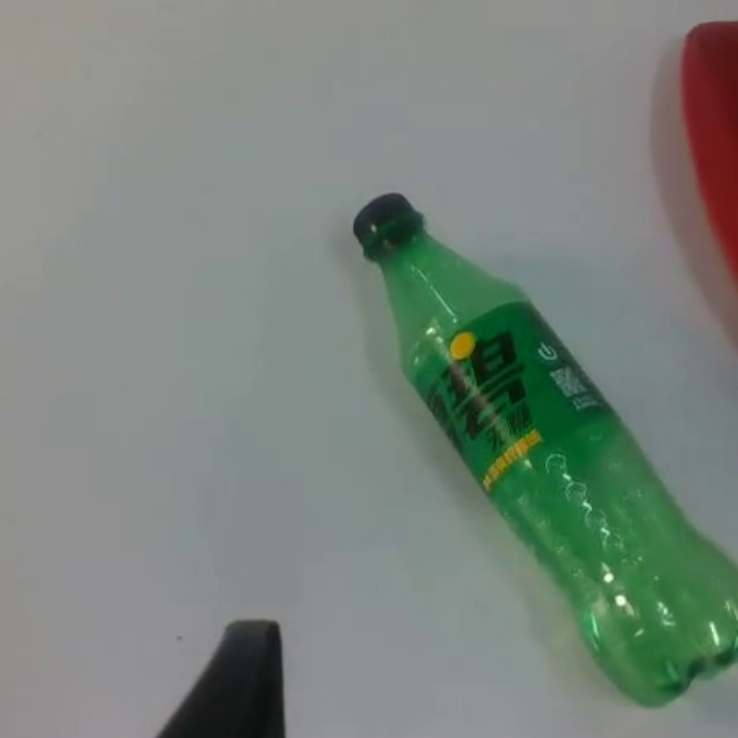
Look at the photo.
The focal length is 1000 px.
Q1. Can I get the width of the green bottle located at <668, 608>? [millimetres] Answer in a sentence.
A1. Side to side, the width of the green bottle located at <668, 608> is about 57 mm.

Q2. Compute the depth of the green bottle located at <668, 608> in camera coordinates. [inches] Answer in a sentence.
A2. From where the picture was taken, the green bottle located at <668, 608> is about 14.2 in away.

